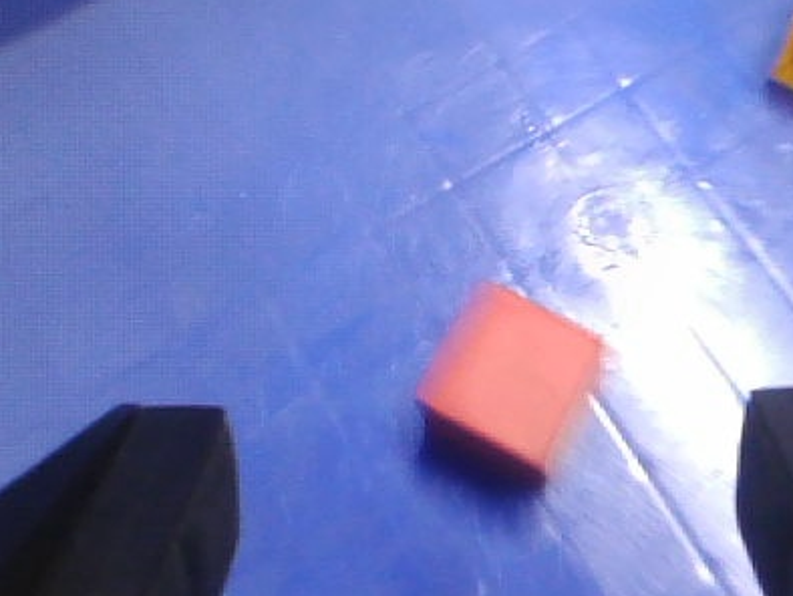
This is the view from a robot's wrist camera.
Q: Ignore everything else; how wide is the red block @ (516, 369), in mm?
A: 35 millimetres.
